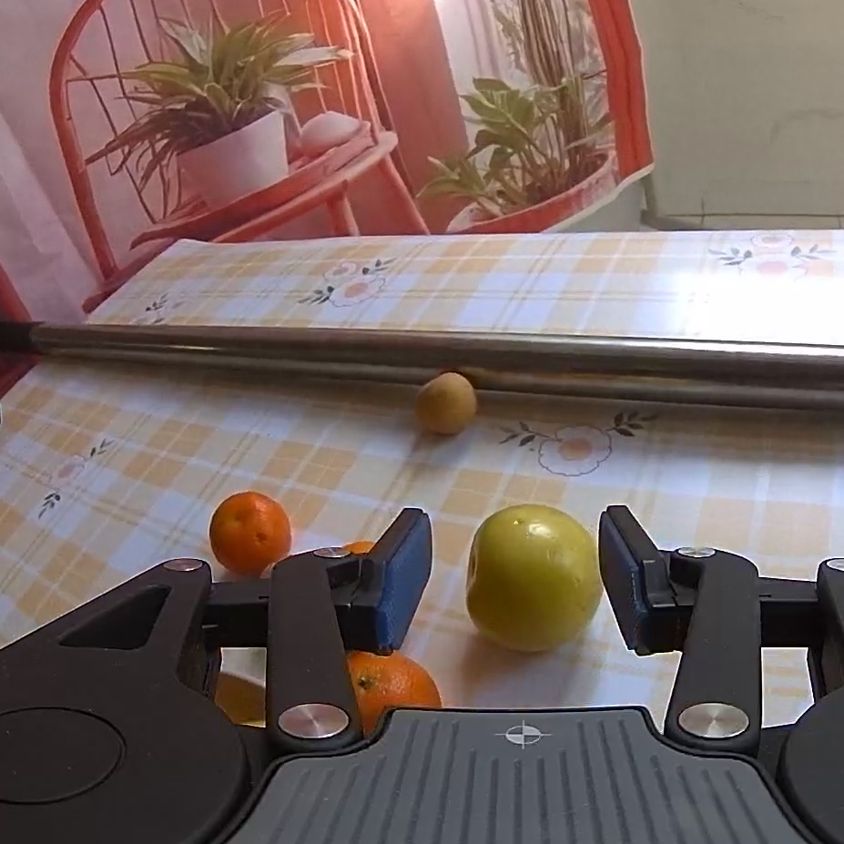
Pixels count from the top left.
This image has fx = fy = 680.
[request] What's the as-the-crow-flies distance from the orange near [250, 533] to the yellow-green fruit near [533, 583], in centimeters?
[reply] It comes to 12.6 centimeters.
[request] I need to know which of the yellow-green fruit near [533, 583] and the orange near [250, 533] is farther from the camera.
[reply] Looks like the orange.
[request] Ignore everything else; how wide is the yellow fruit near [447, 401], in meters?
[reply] It measures about 0.028 meters.
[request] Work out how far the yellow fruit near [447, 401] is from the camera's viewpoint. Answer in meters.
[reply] 0.300 meters.
